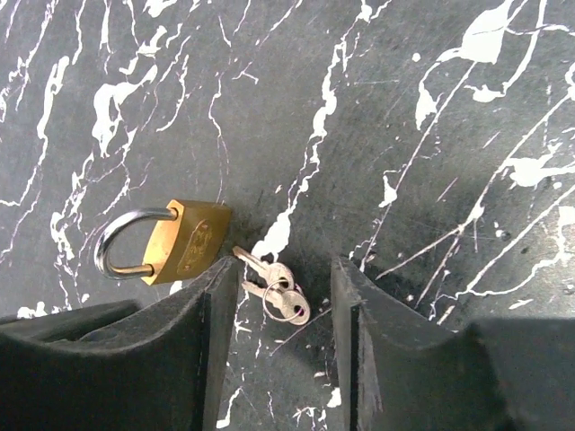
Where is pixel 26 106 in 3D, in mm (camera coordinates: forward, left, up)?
(254, 167, 70)

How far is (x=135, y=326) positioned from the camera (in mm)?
82

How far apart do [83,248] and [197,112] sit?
107mm

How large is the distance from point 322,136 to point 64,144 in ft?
0.547

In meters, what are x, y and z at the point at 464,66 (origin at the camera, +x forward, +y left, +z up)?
(0.133, -0.061, 0.052)

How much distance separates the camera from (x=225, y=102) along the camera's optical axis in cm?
18.0

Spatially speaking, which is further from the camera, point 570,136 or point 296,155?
point 296,155

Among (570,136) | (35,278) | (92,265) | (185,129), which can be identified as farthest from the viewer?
(35,278)

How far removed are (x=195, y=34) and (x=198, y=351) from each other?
0.156m

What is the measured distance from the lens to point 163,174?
19.8cm

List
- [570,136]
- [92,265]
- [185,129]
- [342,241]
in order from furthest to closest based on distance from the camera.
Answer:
1. [92,265]
2. [185,129]
3. [342,241]
4. [570,136]

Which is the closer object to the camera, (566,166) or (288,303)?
(566,166)

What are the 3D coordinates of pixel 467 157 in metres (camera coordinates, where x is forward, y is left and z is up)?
(0.132, -0.062, 0.020)

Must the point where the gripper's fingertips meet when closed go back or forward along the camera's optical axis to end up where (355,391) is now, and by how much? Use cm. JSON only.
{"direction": "back", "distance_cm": 6.4}

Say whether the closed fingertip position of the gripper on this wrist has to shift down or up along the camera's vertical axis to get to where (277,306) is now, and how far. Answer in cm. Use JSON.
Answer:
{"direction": "down", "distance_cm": 1.9}

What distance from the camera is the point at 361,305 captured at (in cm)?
9.2

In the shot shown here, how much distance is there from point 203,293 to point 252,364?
0.266ft

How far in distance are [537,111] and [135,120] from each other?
183 millimetres

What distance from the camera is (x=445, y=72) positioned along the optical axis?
13.6 centimetres

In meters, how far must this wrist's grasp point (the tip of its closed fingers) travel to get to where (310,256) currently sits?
0.015

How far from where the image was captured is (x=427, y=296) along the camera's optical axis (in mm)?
137

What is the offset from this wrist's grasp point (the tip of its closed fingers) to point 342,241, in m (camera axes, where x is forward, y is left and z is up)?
(0.003, -0.023, 0.009)

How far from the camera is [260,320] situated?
0.557 feet

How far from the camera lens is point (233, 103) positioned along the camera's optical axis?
0.178m

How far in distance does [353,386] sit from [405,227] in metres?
0.070

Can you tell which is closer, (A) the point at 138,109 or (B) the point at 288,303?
(B) the point at 288,303

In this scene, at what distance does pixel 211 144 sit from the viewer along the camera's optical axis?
0.184 meters
